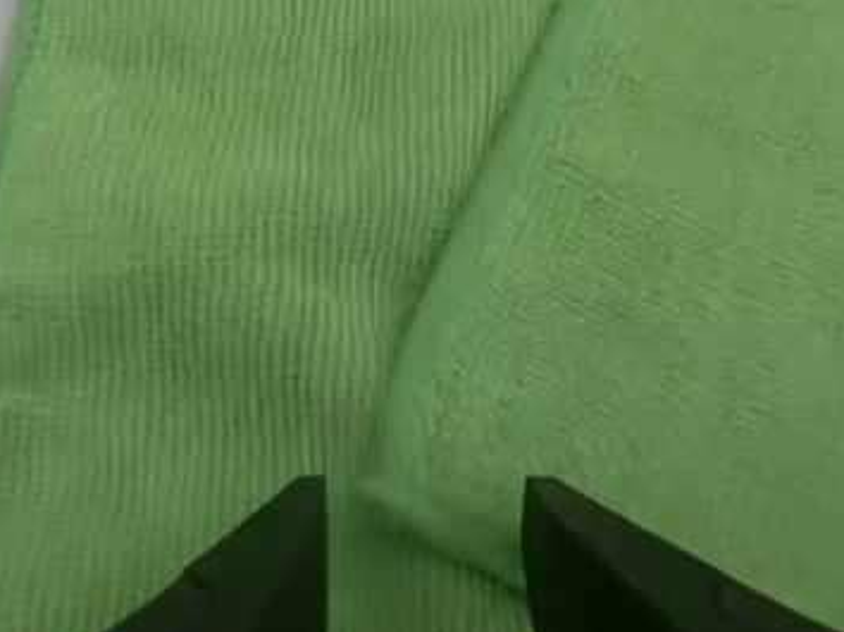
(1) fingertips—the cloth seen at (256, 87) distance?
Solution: ~80 mm
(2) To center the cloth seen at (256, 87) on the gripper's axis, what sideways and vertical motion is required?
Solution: Left 28 mm and up 56 mm
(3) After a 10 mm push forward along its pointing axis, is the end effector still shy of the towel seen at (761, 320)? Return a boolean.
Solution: True
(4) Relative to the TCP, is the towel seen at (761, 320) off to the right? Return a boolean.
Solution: True
